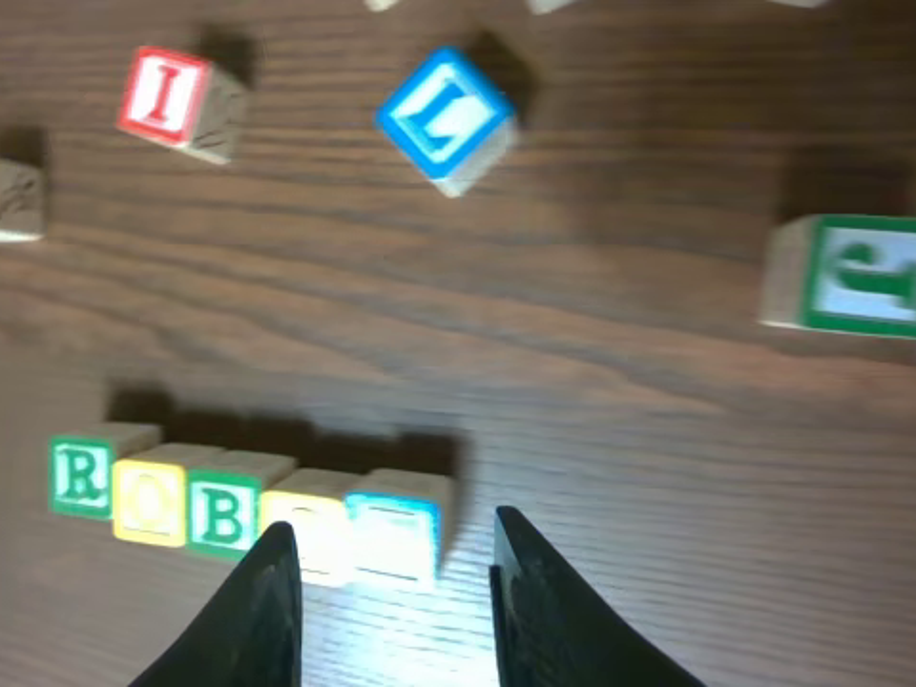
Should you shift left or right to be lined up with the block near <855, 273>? right
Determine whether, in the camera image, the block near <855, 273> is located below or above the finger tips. above
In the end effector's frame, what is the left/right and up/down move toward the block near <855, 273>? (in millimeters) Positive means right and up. [122, 21]
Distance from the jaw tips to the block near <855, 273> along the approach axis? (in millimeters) 79
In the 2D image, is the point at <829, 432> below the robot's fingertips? no
